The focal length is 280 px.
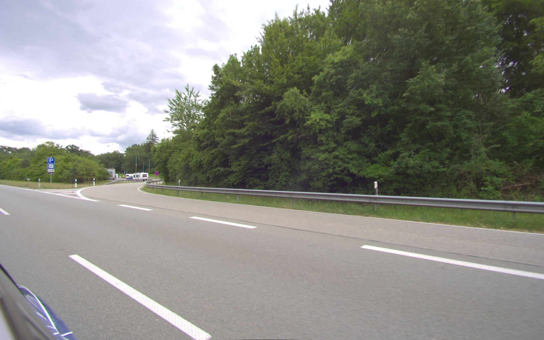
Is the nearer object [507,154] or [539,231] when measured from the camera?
[539,231]

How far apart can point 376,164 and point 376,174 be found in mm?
709

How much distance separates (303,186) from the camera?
18643 millimetres

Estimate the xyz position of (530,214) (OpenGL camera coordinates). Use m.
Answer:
(7.57, -1.26, -8.14)

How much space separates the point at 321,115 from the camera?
14.1 m

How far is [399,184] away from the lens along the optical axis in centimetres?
1320

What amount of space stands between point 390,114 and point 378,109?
1.51 meters

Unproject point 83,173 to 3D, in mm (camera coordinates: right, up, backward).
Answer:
(-35573, -772, -54501)

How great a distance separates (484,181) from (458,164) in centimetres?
118

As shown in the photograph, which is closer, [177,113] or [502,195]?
[502,195]

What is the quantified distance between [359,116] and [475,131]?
4.96 meters

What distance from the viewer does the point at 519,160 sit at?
1259cm

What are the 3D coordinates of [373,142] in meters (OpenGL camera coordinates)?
(5.19, 1.27, -13.84)

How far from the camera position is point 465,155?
12542 millimetres

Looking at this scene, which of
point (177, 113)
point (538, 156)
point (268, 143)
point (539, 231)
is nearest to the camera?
point (539, 231)

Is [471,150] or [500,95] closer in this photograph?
[500,95]

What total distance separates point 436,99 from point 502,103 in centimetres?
333

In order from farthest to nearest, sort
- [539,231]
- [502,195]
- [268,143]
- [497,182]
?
1. [268,143]
2. [497,182]
3. [502,195]
4. [539,231]

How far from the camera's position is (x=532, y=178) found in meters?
11.2

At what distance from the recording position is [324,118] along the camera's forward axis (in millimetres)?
13946

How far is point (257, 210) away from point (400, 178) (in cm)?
696

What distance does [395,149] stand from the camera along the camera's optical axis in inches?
528

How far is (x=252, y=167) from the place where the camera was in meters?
19.3
